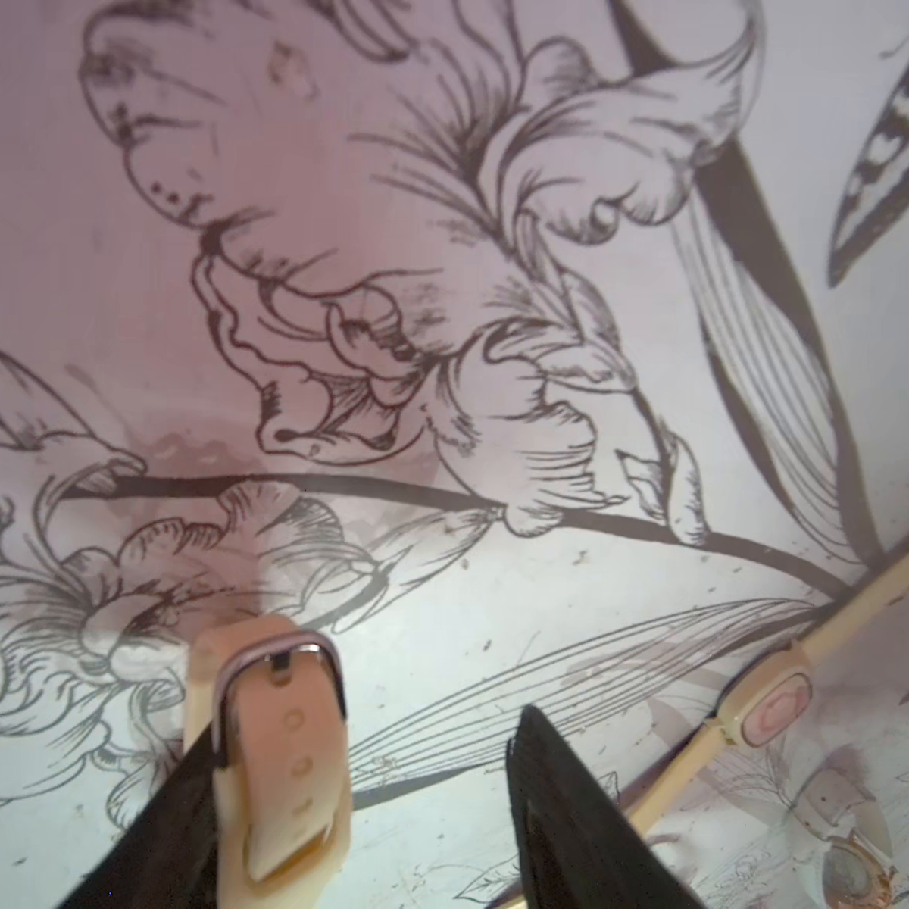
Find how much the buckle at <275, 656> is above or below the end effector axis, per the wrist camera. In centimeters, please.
1.9 cm up
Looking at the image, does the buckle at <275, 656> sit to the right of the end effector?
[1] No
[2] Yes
1
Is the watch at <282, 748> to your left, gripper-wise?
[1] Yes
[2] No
1
